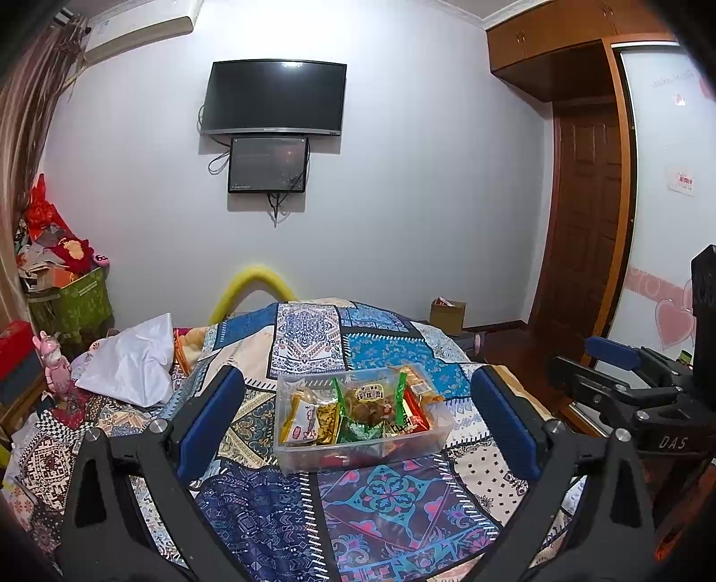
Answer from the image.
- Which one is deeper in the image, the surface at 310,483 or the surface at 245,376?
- The surface at 245,376
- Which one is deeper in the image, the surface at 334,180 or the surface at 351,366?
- The surface at 334,180
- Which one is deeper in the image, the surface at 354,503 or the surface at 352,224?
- The surface at 352,224
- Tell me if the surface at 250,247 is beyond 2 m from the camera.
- No
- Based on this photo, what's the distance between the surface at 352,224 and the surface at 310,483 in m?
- 1.326 m
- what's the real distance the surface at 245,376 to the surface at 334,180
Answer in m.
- 1.156 m
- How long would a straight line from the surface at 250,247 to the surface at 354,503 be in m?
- 1.322 m
